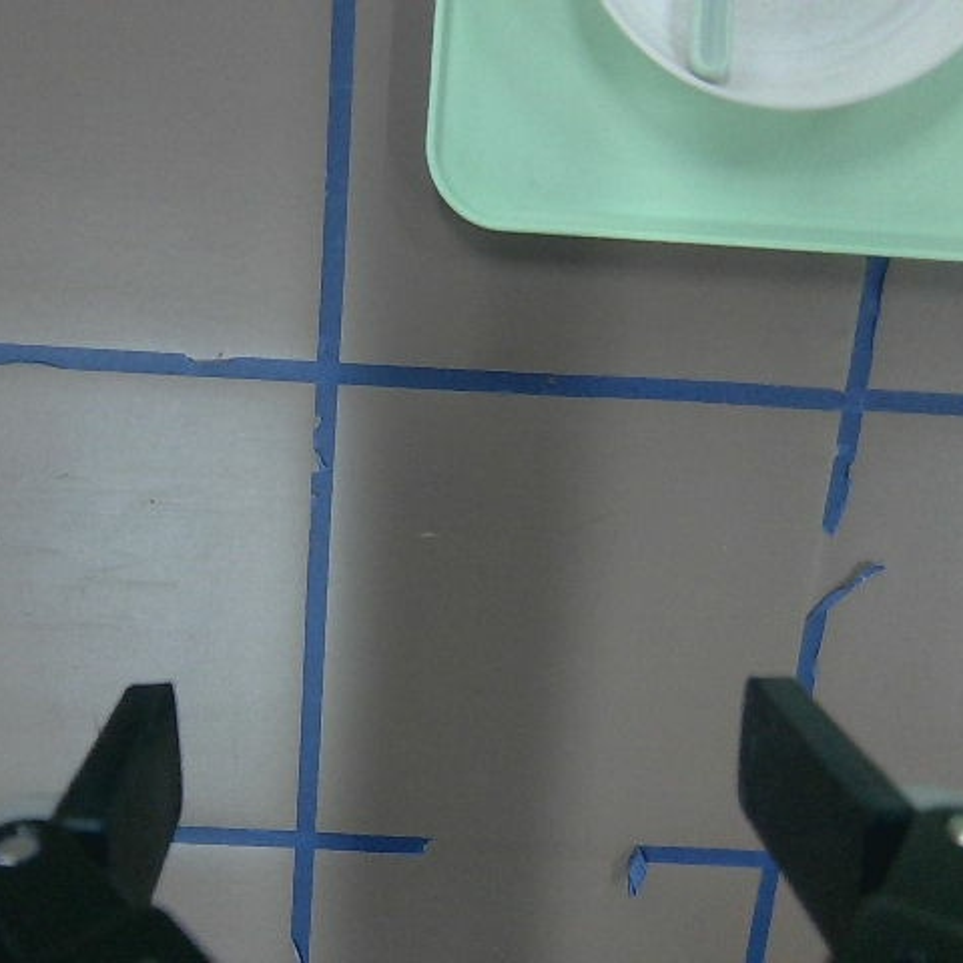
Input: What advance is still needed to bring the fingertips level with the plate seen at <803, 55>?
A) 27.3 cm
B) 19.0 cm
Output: A
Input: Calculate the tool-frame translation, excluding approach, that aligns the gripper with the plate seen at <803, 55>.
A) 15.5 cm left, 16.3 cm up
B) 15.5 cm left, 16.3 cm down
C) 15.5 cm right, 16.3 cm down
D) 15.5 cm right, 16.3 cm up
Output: D
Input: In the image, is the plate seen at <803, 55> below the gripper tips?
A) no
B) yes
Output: A
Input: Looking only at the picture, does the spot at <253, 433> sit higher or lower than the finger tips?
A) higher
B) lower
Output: A
